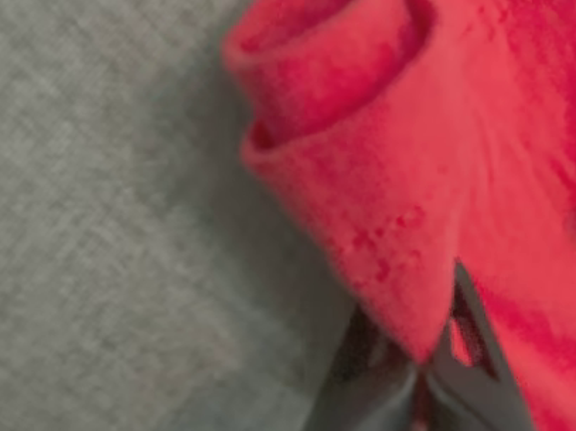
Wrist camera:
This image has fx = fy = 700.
The range from the camera to the spot at pixel x=554, y=392 is 5.0 inches.
In camera coordinates, the spot at pixel x=563, y=221 has a depth of 5.2 inches.
The distance from the camera to the spot at pixel x=36, y=318 comes out to 3.0 inches.
Between the spot at pixel x=302, y=0 and the spot at pixel x=546, y=211, the distance is 2.6 inches.
Behind the spot at pixel x=154, y=222, at a greater camera distance, sits the spot at pixel x=546, y=211, by 1.8 inches.
The straight-line distance between the spot at pixel x=149, y=50 and the spot at pixel x=36, y=318 is 1.3 inches.
